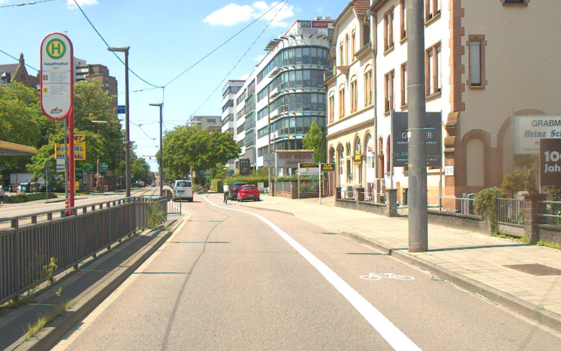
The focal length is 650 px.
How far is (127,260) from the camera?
11.3m

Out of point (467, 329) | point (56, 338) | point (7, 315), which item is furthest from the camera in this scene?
point (467, 329)

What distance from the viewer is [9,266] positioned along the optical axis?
6.82m

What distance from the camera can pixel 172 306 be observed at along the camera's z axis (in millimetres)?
7830

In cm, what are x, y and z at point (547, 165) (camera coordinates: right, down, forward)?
(589, -21, 1458)

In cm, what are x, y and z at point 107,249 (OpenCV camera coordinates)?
(-347, 141, 1274)

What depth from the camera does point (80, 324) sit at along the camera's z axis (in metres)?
6.80

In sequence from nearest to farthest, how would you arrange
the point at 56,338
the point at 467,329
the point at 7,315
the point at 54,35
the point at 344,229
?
the point at 56,338
the point at 7,315
the point at 467,329
the point at 54,35
the point at 344,229

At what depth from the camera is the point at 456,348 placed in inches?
241

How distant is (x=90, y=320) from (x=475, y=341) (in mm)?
4055

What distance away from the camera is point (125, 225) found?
577 inches

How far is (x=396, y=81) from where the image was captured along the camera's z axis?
35437mm

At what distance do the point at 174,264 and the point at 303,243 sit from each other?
5272mm

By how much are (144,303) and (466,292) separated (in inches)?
178

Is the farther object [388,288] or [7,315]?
[388,288]

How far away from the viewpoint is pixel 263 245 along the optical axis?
1591 centimetres

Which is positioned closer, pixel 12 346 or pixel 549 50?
pixel 12 346

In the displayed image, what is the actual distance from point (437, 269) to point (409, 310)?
12.0ft

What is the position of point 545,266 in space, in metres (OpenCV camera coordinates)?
(4.38, 1.44, 10.88)

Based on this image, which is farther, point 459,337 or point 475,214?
point 475,214

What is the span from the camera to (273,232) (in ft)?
64.6

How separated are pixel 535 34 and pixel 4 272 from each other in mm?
26230

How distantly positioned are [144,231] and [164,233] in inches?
27.2
